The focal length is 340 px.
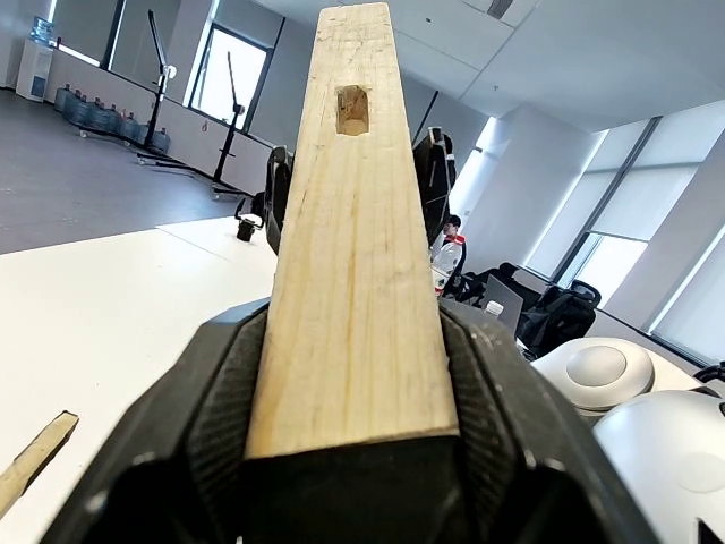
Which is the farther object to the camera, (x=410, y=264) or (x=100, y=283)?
(x=100, y=283)

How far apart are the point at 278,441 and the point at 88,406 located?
43.5 cm

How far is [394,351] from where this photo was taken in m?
0.075

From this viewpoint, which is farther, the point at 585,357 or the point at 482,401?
the point at 585,357

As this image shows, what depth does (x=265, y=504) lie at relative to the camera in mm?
64

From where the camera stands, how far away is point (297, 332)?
0.080 metres

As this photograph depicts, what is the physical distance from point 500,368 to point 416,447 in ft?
0.072

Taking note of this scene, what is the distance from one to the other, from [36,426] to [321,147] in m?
0.417

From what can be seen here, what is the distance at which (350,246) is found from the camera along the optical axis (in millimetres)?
94

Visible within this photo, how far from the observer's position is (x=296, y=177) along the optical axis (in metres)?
0.113

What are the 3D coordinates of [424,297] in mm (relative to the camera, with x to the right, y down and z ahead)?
(15, 2, 83)

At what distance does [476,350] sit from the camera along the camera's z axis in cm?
6.6

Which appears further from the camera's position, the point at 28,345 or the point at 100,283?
the point at 100,283

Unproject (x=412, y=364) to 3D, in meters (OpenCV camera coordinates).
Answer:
(0.011, 0.016, 0.073)

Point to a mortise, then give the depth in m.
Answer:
[352,110], 0.137 m

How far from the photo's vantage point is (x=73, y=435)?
0.344 meters

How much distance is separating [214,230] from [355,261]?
3.730 ft

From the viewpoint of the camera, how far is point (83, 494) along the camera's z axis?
4.5 centimetres
